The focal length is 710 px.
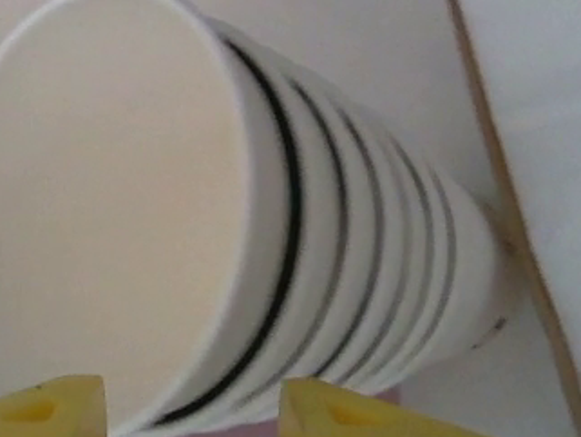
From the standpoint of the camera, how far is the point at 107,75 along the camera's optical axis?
15.0 cm

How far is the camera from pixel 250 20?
381 mm

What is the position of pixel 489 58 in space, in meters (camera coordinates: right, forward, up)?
(0.068, 0.256, 0.056)

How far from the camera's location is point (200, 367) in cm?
11.8

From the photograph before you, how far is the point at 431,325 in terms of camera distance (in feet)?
0.634

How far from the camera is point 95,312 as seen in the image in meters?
0.149

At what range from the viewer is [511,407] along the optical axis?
29.3 centimetres

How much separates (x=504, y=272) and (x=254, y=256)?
0.481 ft

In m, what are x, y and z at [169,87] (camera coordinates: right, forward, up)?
(-0.025, 0.145, 0.027)

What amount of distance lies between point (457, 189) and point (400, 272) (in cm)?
5.4

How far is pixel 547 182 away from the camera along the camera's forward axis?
0.244 meters

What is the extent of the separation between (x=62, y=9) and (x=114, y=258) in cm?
5.4

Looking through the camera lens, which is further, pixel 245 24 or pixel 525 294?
pixel 245 24

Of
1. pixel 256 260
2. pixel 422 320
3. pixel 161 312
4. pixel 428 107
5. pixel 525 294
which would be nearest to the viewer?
pixel 256 260

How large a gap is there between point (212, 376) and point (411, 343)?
0.252 ft

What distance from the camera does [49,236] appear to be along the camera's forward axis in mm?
155

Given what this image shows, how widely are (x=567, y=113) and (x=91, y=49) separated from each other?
163mm

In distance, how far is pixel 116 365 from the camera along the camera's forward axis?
0.469ft

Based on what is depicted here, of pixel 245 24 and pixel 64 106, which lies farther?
pixel 245 24

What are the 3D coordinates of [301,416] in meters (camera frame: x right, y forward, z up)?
(0.001, 0.082, -0.022)

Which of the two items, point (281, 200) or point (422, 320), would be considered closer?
point (281, 200)

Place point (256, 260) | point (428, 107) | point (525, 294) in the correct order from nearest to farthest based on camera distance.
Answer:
point (256, 260)
point (525, 294)
point (428, 107)
